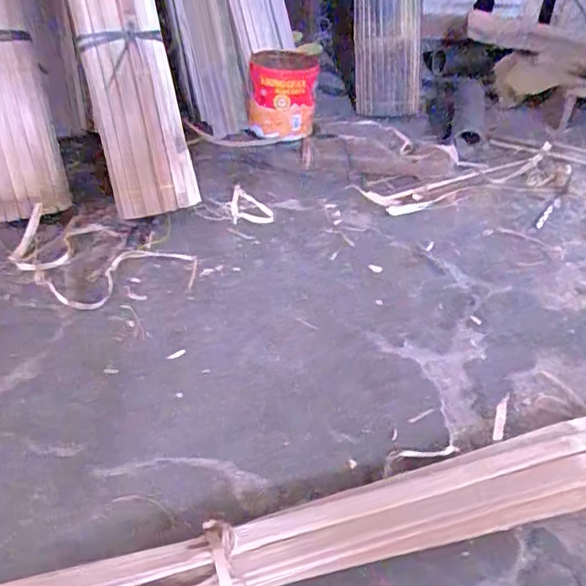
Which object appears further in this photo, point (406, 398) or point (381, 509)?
point (406, 398)

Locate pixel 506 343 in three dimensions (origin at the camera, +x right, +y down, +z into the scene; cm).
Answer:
(29.4, 6.9, 79.0)

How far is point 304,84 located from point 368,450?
78.3 cm

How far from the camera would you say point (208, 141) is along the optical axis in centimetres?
113.7

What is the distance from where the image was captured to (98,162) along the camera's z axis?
116.4 cm

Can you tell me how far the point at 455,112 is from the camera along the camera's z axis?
1374mm

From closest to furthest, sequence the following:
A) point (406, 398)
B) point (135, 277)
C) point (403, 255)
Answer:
1. point (406, 398)
2. point (135, 277)
3. point (403, 255)

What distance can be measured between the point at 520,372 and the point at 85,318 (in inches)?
22.95

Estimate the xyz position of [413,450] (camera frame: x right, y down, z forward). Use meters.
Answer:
(0.133, 0.174, 0.635)

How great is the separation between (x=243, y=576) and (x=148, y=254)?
508 mm

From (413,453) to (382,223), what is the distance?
47.8cm

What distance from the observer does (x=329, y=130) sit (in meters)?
1.212

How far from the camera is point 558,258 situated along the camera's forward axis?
36.83 inches

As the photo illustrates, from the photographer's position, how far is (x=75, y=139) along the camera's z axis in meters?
1.095

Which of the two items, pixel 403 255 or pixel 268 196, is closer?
pixel 403 255

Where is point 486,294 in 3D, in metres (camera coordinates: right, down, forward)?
(0.290, 0.003, 0.861)

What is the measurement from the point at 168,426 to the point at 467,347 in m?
0.407

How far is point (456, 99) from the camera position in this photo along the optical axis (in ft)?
4.510

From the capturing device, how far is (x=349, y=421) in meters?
0.670

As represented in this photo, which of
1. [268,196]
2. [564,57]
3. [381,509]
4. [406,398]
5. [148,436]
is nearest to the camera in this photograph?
[381,509]

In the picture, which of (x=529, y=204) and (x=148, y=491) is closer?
(x=148, y=491)

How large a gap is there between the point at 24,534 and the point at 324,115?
3.208 feet

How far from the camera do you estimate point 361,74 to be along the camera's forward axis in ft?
3.870
